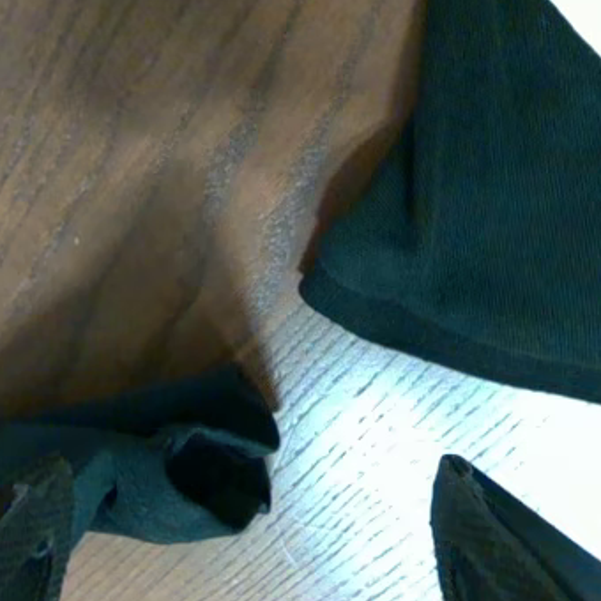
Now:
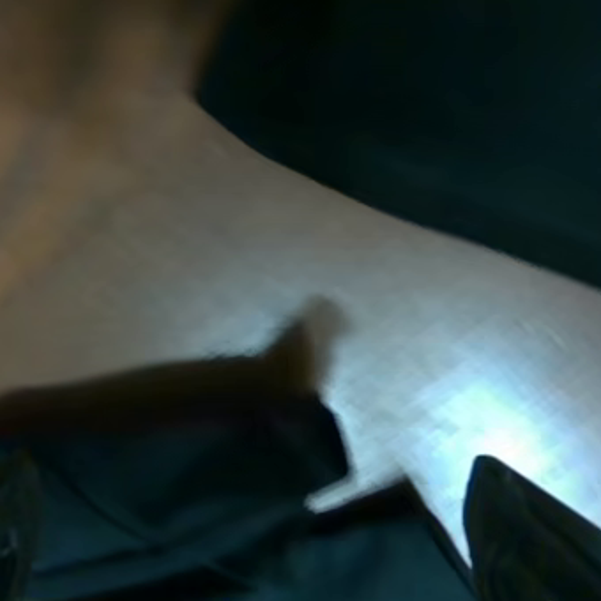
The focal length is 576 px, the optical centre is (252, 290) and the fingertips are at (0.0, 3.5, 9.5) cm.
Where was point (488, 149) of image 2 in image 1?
[575, 323]
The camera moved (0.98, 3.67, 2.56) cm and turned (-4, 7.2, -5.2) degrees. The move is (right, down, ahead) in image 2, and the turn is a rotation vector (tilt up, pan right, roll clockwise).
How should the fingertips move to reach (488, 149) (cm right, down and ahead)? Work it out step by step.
In image 1: (575, 323)
Lens distortion: small
Corrected for the turn = (575, 323) rotated by (4, -7.2, 5.2) degrees = (483, 306)
Parallax in y = 306 - 149 = 157 px
Pixels from centre = 306 - 290 = 16 px
Depth = (focal length × move down - pixels from centre × move ahead) / parallax = (576 × 3.67 - 16 × 2.56) / 157 = (2113.92 - 40.96) / 157 = 2072.96 / 157 = 13.2 cm
Right of the camera = (x - centre x) × depth / focal length = (488 - 252) × 13.2 / 576 = 5.4 cm
Down from the camera = (y - centre y) × depth / focal length = (149 - 290) × 13.2 / 576 = -3.2 cm
From the fingertips = (right, down, depth) - fingertips = (5.4, -3.2, 13.2) - (0.0, 3.5, 9.5) = (5.4, -6.7, 3.7) cm
Between the fingers? no
